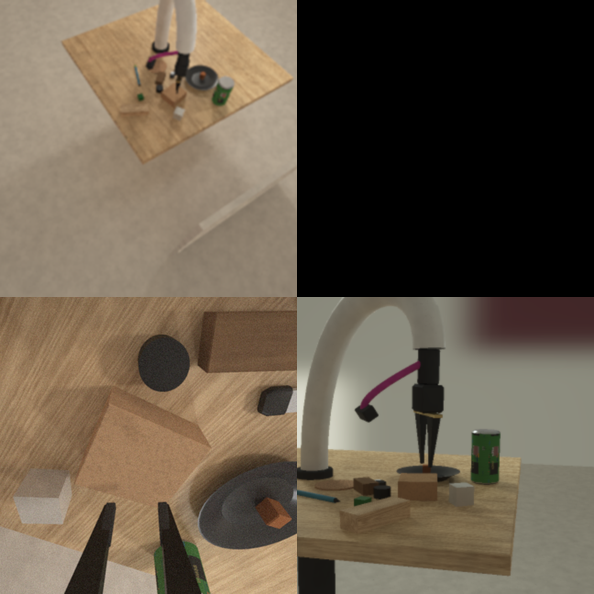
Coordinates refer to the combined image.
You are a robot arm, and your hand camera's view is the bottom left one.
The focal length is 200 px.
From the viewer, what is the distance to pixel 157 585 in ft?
0.835

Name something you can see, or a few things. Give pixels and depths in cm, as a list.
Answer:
- plate [240, 513]: 25.5 cm
- block [44, 496]: 17.1 cm
- box [140, 450]: 14.8 cm
- plug [278, 401]: 16.3 cm
- cap [162, 362]: 13.1 cm

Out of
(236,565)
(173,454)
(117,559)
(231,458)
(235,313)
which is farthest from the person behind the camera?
(236,565)

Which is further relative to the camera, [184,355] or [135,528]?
[135,528]

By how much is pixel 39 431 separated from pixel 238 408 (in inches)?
6.92

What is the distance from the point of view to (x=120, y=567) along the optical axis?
2.184 feet

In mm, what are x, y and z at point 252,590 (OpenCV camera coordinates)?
(210, 294, 407)

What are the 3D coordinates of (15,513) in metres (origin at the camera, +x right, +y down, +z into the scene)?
(-0.153, 0.078, 0.231)

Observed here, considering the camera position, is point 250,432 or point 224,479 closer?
point 250,432

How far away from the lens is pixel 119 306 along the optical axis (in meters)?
0.130

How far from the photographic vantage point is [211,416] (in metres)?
0.179

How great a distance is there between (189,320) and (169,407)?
64 millimetres

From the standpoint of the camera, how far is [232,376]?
0.161 m

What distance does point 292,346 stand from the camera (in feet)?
0.420

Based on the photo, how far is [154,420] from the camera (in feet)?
0.463

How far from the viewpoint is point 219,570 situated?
347 mm

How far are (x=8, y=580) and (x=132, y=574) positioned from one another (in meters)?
0.368
